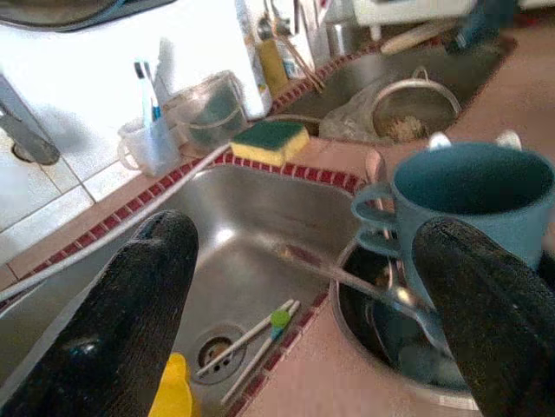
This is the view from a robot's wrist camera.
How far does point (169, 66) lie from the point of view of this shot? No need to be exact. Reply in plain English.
Depth: 56 centimeters.
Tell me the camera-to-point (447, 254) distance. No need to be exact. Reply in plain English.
Looks like 9 centimeters.
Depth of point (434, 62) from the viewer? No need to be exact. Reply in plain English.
Depth: 71 centimeters.
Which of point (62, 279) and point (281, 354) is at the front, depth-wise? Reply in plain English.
Point (281, 354).
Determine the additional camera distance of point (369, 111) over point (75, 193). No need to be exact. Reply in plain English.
Depth difference is 20 centimeters.
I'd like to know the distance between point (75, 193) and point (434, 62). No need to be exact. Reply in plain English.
It comes to 70 centimeters.
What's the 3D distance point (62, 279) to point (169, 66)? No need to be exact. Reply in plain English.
I get 36 centimeters.
